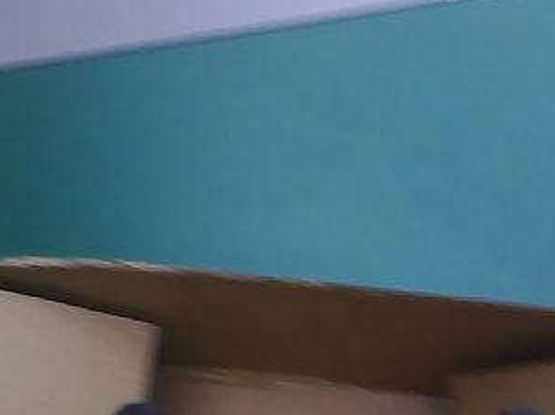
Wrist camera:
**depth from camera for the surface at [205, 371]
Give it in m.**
0.426 meters.

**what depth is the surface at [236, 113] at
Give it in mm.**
492 millimeters.

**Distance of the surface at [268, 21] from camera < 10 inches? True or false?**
False.

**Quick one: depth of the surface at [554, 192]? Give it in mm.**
437 millimeters.

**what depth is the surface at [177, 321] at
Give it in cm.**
34.6 centimeters.

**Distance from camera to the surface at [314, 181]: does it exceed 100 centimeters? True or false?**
False.

